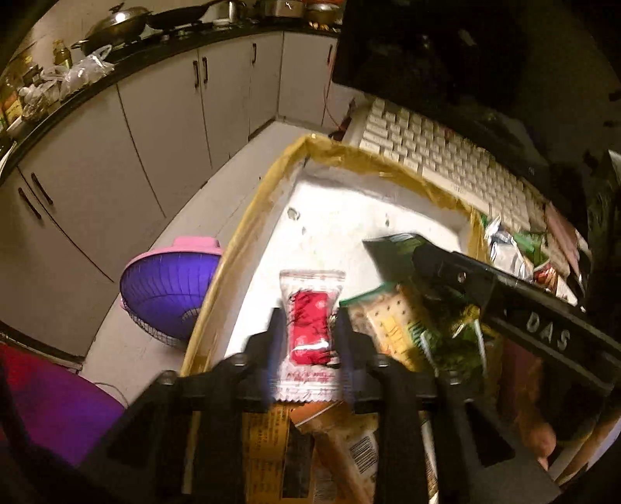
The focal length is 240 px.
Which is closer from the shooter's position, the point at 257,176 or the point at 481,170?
the point at 481,170

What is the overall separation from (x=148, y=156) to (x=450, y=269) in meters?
0.931

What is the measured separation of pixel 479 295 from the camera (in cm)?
7.6

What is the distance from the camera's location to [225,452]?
0.040 meters

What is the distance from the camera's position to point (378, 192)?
20.6 centimetres

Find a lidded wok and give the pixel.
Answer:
(116,25)

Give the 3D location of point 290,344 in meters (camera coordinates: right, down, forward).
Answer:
(-0.008, 0.040, 0.105)

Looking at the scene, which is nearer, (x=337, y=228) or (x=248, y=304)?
(x=248, y=304)

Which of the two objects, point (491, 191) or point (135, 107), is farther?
point (135, 107)

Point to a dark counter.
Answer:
[161, 55]

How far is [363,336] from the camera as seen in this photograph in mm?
93

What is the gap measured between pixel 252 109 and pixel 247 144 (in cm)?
23.0

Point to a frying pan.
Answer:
(178,16)

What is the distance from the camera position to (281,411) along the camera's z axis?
9.7cm

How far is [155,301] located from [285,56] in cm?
149.1

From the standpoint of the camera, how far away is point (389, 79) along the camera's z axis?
239 mm

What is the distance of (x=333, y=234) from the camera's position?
0.602ft

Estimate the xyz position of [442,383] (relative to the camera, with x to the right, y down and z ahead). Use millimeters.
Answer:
(45, 42, 62)

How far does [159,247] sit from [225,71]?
842 millimetres

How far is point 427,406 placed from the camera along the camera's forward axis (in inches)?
2.41
